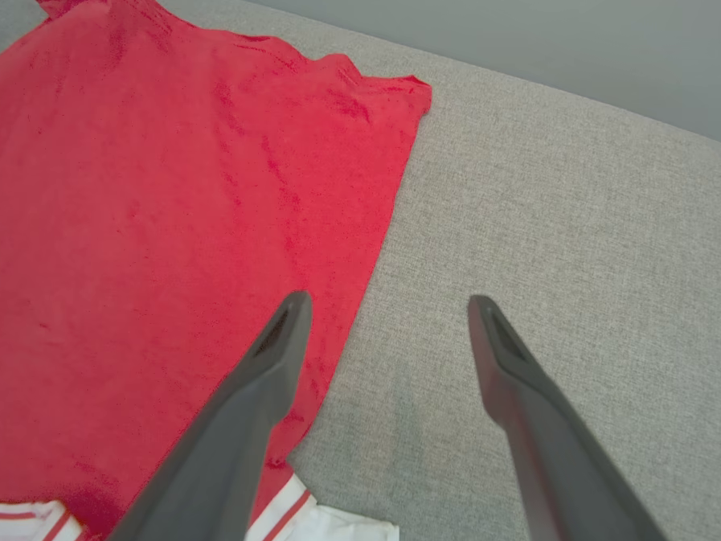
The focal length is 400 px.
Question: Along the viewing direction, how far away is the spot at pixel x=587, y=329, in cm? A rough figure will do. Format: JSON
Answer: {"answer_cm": 23}

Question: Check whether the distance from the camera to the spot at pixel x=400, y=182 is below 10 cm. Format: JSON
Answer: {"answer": false}

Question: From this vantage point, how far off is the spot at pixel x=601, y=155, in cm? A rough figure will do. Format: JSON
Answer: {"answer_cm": 28}

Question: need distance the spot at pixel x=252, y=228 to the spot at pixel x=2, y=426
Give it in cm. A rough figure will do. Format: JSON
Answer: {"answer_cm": 17}

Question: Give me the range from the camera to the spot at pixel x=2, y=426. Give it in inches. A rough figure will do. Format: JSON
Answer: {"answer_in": 8}

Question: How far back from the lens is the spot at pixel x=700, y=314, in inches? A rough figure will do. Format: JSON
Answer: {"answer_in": 9}

